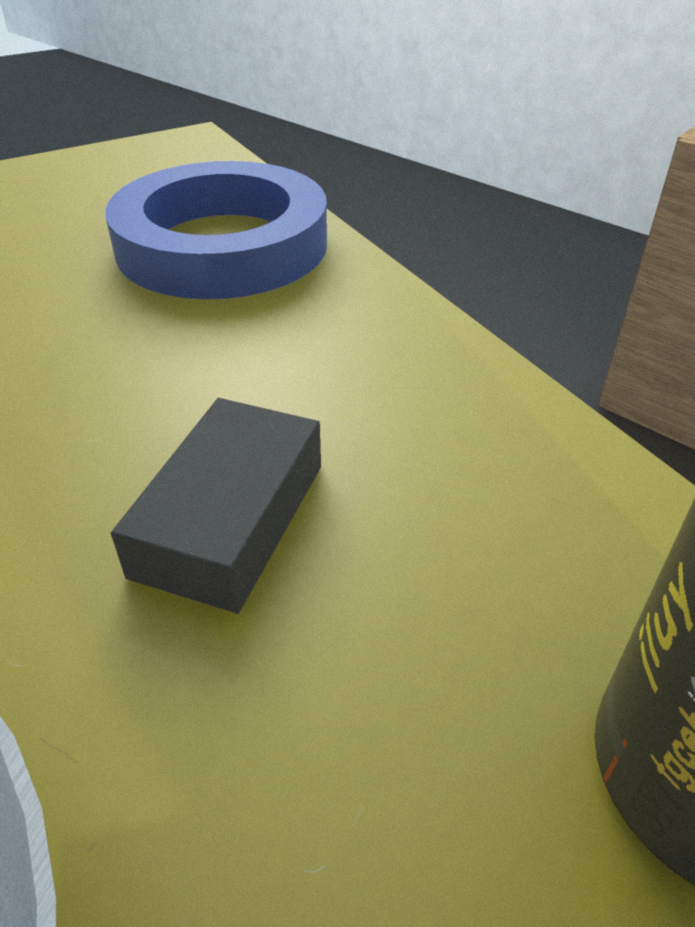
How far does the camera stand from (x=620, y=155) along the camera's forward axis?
2254 mm

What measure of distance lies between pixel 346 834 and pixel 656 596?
0.302ft

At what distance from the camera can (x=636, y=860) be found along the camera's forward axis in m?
0.172

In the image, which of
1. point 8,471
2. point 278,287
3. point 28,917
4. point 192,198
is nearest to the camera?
point 28,917

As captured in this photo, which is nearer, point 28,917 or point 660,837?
point 28,917

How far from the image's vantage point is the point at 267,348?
1.073ft

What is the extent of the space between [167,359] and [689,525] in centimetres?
23.8

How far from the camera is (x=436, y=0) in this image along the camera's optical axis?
94.15 inches

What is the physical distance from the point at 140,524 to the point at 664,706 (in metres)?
0.147

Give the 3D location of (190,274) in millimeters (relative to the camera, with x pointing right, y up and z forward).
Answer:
(-75, 90, 350)

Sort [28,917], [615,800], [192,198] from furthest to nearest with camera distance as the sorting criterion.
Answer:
1. [192,198]
2. [615,800]
3. [28,917]

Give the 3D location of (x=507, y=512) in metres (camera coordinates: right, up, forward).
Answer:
(0.055, -0.017, 0.254)

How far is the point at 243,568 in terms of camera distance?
21.7cm

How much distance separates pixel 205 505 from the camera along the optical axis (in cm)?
22.5

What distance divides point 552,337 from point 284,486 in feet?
5.844

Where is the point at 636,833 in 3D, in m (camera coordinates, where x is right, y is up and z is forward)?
(0.068, -0.086, 0.172)

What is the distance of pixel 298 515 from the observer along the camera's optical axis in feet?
0.830

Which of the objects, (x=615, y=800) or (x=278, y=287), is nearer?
(x=615, y=800)

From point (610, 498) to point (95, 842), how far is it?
191 mm

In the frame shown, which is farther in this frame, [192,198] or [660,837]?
[192,198]

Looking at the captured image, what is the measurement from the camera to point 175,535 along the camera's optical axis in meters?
0.216

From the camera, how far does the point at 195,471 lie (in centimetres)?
23.6

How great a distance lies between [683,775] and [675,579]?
0.136 ft
